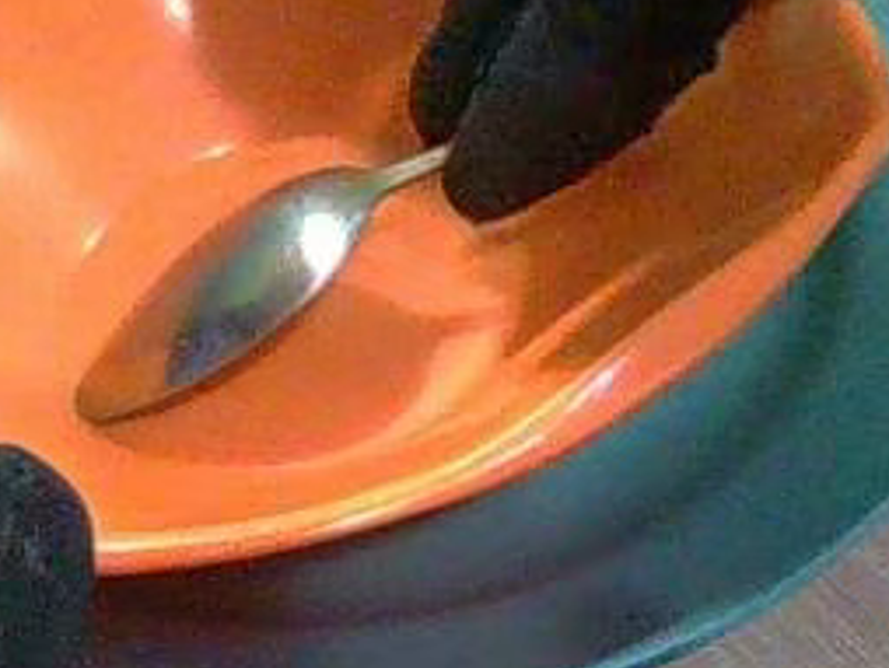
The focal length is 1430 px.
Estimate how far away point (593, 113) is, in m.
0.211
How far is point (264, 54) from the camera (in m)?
0.289
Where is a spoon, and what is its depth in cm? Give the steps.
Location: (267, 267)
Opposite edges: (88, 420), (381, 164)
Size in pixels = sqrt((381 - 88)^2 + (420 - 164)^2) = 389 px
Real size ≈ 6.9 cm
Distance from the camera = focal length * real size / size in pixels = 1430 * 6.9 / 389 = 25.4 cm
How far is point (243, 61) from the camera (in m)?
0.289
